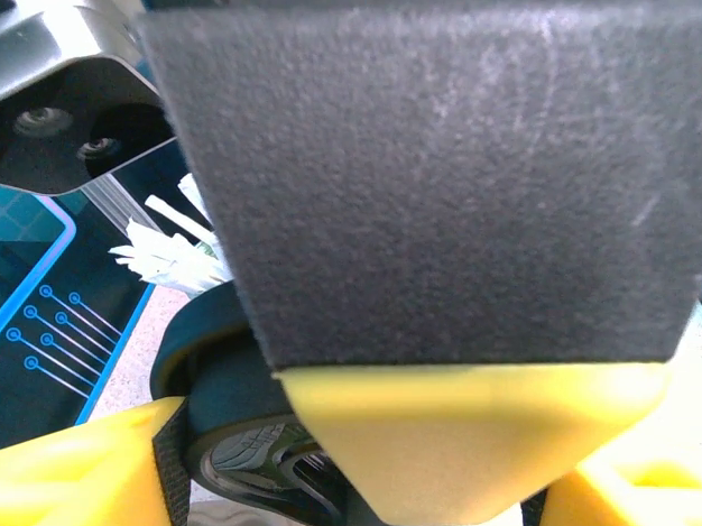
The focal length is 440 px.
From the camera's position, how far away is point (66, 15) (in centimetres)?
8.1

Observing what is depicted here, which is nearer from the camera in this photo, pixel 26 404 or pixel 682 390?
pixel 682 390

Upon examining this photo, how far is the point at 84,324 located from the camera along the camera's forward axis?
0.647 metres

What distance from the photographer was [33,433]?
545 mm

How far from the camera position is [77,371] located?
618 millimetres

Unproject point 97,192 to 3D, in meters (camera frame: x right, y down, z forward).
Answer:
(-0.411, -0.114, 0.699)

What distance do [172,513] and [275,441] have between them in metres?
0.023

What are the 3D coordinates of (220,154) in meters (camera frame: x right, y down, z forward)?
(-0.010, -0.008, 0.032)

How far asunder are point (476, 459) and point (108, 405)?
0.653 metres

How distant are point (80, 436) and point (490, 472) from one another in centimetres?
6.6

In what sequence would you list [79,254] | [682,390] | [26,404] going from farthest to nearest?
[79,254], [26,404], [682,390]

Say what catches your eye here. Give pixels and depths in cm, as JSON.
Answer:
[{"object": "lid", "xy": [242, 445], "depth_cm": 9.4}]

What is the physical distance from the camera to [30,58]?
8.4cm

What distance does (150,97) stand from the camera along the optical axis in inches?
4.29

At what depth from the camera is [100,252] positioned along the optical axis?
70.0 cm

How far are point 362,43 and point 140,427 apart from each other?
0.245ft

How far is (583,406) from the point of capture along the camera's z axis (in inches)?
1.46

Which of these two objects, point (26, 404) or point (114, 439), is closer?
point (114, 439)
